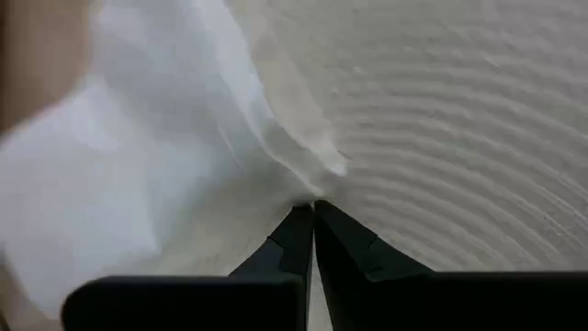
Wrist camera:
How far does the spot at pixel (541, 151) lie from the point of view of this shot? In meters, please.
I'd say 0.082 meters.

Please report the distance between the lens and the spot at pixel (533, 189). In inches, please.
It's roughly 3.3 inches from the lens.

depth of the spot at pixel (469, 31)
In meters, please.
Estimated at 0.086 meters.

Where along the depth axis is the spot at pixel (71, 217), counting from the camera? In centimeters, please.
About 19.6 centimeters from the camera.

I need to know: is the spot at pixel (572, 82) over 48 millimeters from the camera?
yes

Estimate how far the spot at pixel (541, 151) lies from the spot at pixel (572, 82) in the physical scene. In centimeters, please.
The distance is about 1.9 centimeters.

